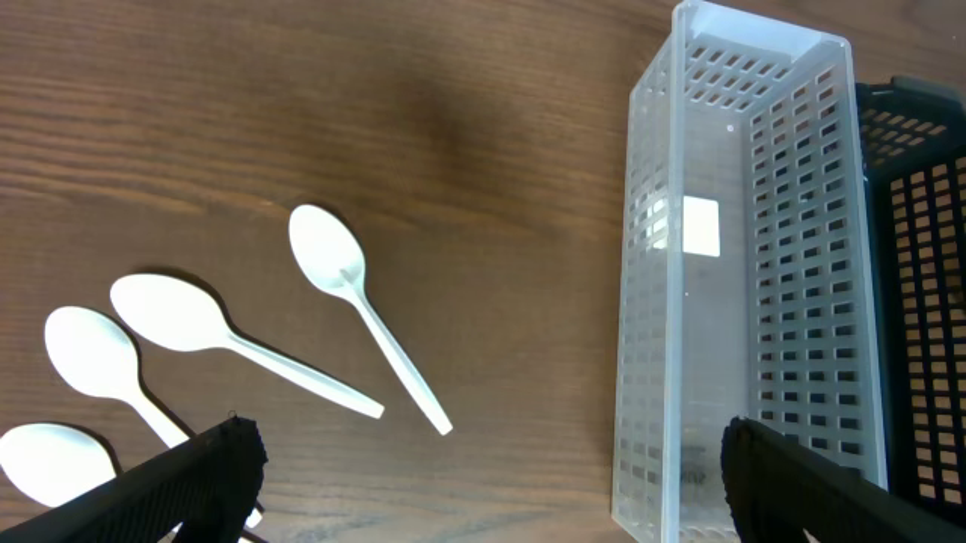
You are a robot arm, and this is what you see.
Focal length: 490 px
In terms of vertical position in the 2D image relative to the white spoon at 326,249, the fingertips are further down.
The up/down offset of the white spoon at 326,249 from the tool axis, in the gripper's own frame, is 0.053m down.
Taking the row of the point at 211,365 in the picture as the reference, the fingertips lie below it.
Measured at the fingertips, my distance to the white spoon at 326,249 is 0.246m.
